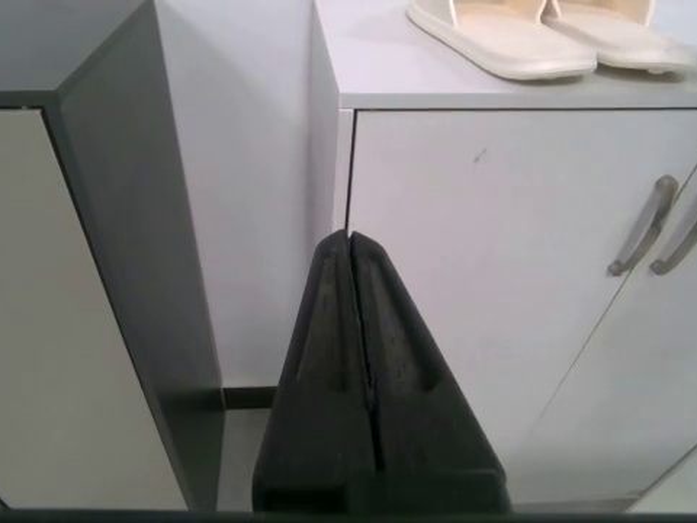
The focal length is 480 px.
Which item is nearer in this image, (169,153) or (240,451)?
(169,153)

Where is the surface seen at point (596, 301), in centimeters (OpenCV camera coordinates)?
(17.0, 2.8, 34.1)

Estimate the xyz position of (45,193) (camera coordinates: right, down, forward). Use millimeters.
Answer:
(-159, -35, 237)

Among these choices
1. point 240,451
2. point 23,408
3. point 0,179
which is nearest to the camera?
point 0,179

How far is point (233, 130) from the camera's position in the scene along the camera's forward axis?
1.460 feet

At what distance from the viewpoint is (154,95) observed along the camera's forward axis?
0.369m

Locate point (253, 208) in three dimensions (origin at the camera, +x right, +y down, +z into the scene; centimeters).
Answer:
(-10.4, -5.7, 51.1)

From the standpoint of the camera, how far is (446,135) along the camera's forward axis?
0.797 feet

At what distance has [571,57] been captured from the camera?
0.764 ft

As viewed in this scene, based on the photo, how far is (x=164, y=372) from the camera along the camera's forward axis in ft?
1.308

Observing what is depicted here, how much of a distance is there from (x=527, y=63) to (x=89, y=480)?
0.519 m

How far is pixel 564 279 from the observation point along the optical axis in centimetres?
32.2

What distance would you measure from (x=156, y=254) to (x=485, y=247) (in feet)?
0.822

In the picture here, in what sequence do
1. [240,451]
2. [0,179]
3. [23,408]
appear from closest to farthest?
[0,179] → [23,408] → [240,451]

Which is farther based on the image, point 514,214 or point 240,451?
point 240,451

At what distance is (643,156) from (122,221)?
0.994ft

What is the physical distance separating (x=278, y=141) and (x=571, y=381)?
1.109 ft

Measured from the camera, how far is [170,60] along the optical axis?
1.296 feet

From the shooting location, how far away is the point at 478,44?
25.0cm

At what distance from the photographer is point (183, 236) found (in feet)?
1.544

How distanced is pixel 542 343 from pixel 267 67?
0.317 m

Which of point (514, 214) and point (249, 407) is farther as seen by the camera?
point (249, 407)

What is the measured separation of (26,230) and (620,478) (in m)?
0.672
